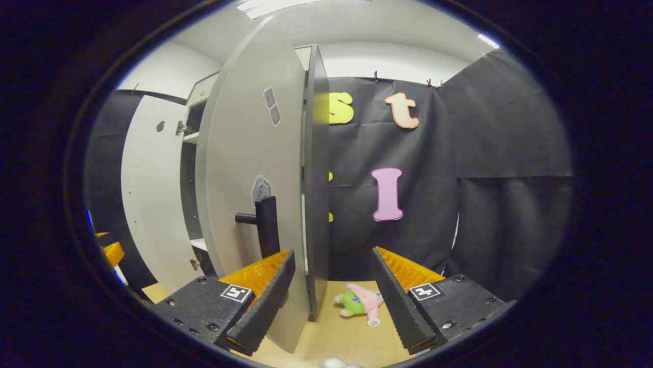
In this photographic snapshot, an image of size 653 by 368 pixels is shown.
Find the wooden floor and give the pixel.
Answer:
[347, 342]

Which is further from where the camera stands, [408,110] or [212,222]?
[408,110]

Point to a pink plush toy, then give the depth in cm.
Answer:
[361,302], 48.0 cm

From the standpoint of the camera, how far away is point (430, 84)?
750 millimetres

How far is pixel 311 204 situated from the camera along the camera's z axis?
1.137 ft

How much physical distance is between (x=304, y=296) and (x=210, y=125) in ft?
1.529

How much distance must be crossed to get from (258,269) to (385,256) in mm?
104

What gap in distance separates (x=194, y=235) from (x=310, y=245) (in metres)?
0.517

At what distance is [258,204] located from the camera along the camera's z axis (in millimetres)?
116

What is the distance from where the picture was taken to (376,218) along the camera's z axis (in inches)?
33.04

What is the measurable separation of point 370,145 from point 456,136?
57.7 cm

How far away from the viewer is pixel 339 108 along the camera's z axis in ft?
2.827

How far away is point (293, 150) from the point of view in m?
0.288

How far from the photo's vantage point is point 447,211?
0.776 meters

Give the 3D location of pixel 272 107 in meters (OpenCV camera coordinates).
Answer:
(-0.078, -0.129, 0.193)

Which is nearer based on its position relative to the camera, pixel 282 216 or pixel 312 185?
pixel 282 216

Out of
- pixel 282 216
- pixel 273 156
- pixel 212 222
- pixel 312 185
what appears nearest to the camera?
pixel 212 222

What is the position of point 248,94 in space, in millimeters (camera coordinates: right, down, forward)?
(-86, -113, 131)
